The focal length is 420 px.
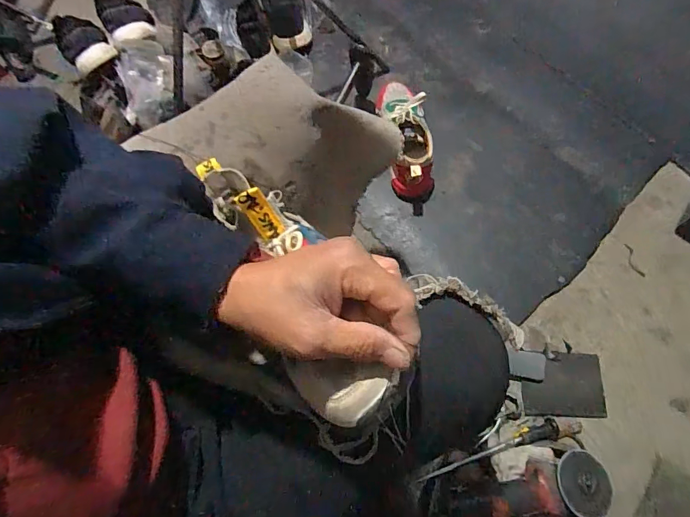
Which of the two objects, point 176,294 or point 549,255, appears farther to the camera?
point 549,255

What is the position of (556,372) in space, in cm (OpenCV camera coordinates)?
(37.3, 20.1, 70.4)

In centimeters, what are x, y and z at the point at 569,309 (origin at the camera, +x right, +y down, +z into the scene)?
(42.3, 9.6, 74.7)

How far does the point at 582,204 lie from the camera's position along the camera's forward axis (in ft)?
2.57

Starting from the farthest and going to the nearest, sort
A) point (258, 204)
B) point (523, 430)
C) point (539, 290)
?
point (539, 290)
point (523, 430)
point (258, 204)

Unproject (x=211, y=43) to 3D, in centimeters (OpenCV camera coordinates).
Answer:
(-25.4, -41.7, 84.4)

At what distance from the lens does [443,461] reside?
2.139ft

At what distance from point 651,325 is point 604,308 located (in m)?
0.08

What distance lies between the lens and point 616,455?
64.8cm

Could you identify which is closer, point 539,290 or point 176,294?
point 176,294

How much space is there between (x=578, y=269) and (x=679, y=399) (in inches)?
10.61

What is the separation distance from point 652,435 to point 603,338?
0.17 metres

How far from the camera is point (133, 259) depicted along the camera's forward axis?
0.37m

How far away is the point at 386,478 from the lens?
64.9 cm

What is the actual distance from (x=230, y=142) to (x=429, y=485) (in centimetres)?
56.1

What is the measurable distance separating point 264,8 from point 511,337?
88.6 cm

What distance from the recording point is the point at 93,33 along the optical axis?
0.81m

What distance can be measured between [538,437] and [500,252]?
0.33 metres

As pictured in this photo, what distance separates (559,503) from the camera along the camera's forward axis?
1.883ft

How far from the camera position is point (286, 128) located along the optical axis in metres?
0.45

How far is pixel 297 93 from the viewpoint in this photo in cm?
45.3

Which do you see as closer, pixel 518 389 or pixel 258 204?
pixel 258 204

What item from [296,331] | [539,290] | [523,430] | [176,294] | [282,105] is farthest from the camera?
[539,290]
